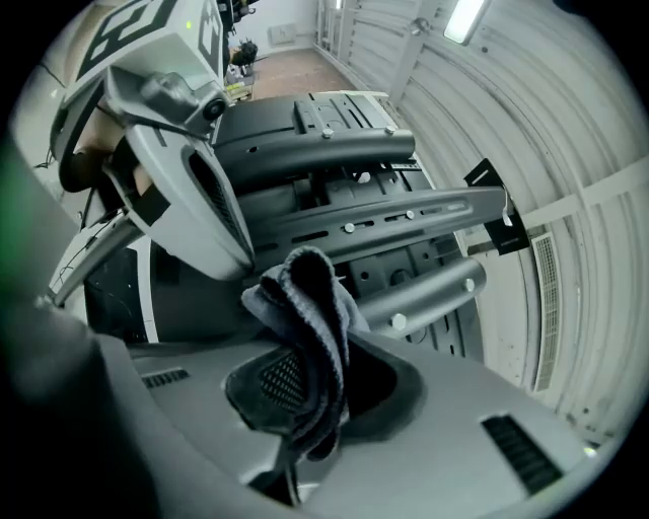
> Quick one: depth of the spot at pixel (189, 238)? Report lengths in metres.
It's roughly 0.060 metres from the lens.
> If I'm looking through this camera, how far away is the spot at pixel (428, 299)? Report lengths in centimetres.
About 12.6 centimetres from the camera.
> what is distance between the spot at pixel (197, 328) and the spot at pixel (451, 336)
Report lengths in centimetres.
Around 36.2 centimetres.
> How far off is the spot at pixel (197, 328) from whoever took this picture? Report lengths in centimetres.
The depth is 17.5 centimetres.
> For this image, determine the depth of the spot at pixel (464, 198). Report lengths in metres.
Maybe 0.205 metres.
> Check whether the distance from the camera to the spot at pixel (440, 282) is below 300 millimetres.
Yes.
